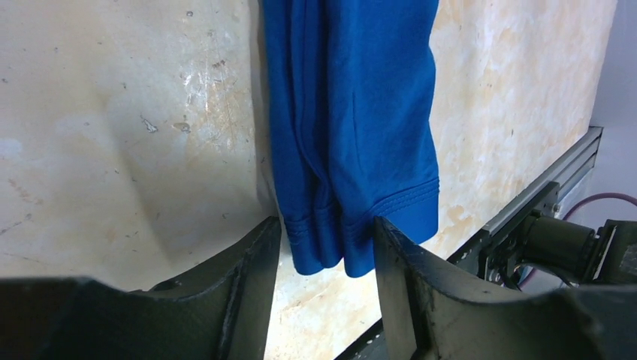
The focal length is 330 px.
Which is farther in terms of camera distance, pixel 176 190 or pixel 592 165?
pixel 592 165

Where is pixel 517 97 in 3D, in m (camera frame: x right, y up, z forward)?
(0.178, 0.076, 0.296)

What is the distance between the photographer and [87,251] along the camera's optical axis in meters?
0.107

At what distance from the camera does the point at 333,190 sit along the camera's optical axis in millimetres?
141

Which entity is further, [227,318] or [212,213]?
[212,213]

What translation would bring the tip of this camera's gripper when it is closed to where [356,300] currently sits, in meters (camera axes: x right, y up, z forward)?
(0.021, -0.060, 0.065)

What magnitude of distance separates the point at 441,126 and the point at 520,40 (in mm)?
127

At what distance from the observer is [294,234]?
5.69 inches

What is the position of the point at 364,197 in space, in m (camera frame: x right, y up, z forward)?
(0.018, -0.008, 0.145)

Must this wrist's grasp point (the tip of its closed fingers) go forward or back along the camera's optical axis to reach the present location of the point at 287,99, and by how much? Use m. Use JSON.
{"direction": "back", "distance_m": 0.020}

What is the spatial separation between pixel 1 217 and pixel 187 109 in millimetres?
61

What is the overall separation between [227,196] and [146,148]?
0.120 feet

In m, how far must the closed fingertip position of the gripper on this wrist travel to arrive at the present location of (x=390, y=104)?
0.063

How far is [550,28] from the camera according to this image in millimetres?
306

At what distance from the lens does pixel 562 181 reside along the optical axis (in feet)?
1.519

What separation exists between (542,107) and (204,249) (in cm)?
37.2

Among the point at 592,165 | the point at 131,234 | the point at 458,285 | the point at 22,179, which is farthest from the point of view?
the point at 592,165

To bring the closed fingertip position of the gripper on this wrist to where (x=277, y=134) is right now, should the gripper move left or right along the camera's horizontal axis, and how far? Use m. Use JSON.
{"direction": "left", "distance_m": 0.019}

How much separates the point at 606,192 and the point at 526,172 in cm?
34.5

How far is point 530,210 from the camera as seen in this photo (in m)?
0.378

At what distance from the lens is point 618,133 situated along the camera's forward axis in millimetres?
530

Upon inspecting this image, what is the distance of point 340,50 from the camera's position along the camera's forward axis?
124 mm

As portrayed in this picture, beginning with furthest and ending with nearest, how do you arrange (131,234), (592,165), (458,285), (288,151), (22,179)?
(592,165) → (288,151) → (131,234) → (22,179) → (458,285)

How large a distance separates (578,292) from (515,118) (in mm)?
323

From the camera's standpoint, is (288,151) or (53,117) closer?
(53,117)

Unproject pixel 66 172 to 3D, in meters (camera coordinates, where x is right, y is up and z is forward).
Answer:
(-0.078, 0.002, 0.098)

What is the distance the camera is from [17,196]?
0.301 ft
